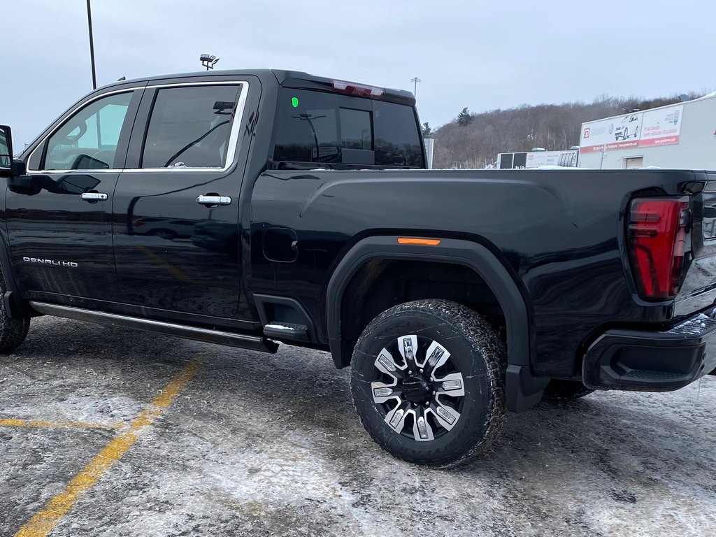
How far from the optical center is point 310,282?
10.8 feet

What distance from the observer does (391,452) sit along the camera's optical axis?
10.2ft

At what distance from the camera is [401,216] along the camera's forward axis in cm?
296

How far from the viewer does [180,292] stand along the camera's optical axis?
376cm

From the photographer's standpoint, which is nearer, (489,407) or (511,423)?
(489,407)

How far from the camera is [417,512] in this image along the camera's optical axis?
8.79ft

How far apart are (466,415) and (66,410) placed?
239 cm

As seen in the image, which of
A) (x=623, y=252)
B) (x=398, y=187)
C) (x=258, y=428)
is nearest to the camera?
(x=623, y=252)

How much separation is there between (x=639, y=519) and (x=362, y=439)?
4.59 feet

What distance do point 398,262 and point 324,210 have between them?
453 mm

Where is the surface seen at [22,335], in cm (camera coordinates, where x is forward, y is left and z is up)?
(480, 253, -50)

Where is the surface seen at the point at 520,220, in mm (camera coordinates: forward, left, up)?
(2680, -686, 202)

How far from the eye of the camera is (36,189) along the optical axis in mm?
4305

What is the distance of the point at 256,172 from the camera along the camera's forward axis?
11.4 ft

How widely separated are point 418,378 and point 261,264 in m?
1.06

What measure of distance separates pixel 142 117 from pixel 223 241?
1.11 m

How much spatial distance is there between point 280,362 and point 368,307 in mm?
1710

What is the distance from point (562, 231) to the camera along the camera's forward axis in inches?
102

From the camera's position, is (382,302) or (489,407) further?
(382,302)

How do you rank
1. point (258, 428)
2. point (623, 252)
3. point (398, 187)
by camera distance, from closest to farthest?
point (623, 252), point (398, 187), point (258, 428)

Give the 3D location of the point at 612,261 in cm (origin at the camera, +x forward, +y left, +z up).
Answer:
(252, -101, 3)

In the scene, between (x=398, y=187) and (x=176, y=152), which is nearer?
(x=398, y=187)

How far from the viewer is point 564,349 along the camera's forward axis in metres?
2.69
